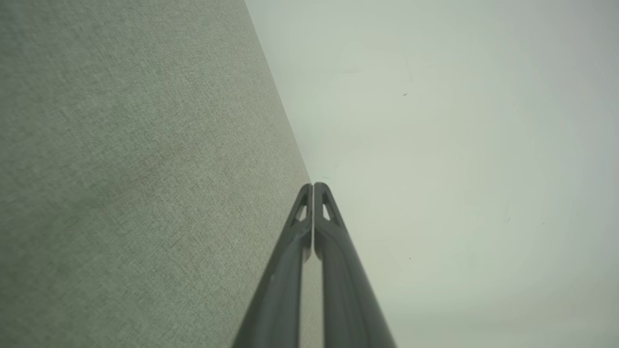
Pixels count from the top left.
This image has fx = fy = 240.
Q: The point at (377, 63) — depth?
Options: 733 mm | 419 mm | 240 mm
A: 419 mm
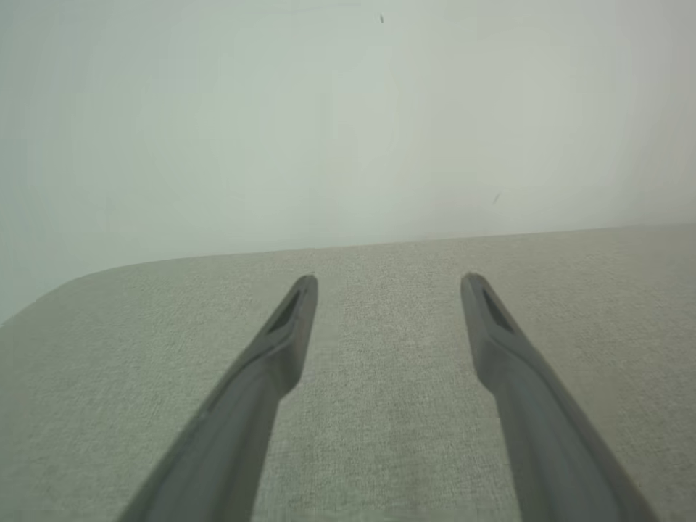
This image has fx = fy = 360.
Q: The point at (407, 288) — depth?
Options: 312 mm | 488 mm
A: 312 mm
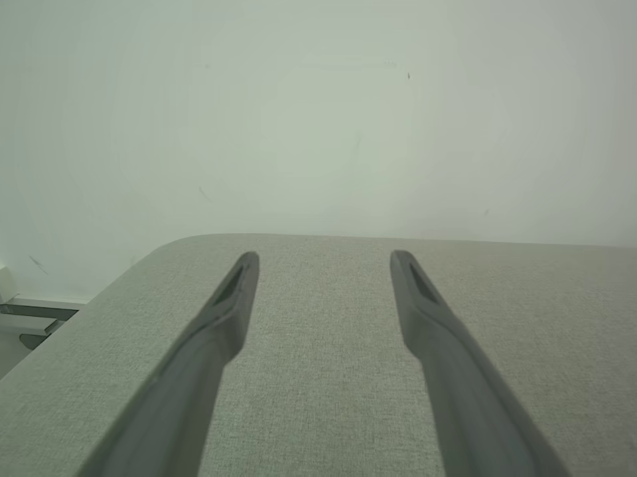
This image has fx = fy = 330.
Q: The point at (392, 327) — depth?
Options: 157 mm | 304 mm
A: 304 mm
